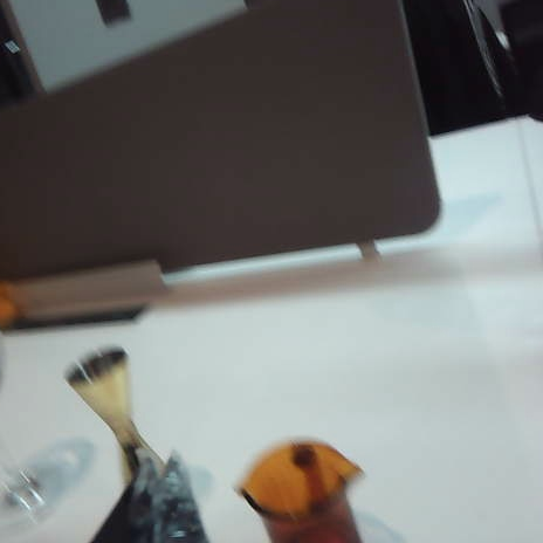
[request] Moving a pointer rightward across the image, is the jigger @ (x=114, y=409) reached after the measuring cup @ (x=301, y=485)?
[reply] no
[request] If the jigger @ (x=114, y=409) and the measuring cup @ (x=301, y=485) got mixed up and traded places, where would the measuring cup @ (x=301, y=485) sit relative to the jigger @ (x=114, y=409) afterward, left or right?
[reply] left
